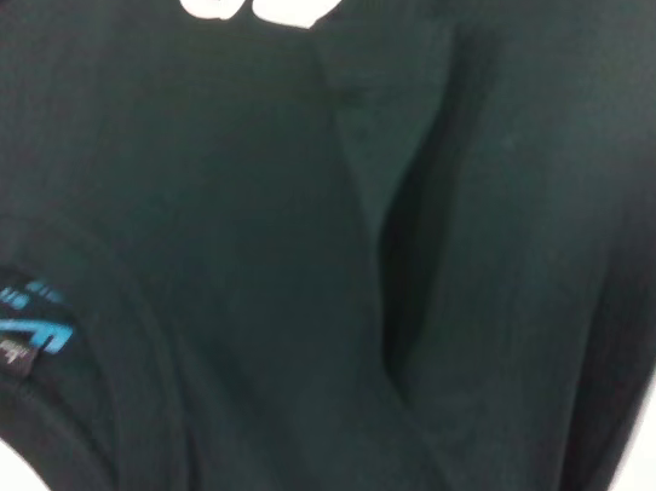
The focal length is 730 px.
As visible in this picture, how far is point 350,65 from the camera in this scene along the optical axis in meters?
0.28

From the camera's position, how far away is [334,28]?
28.0 centimetres

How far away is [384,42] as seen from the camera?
277 millimetres

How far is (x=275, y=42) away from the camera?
0.943 ft
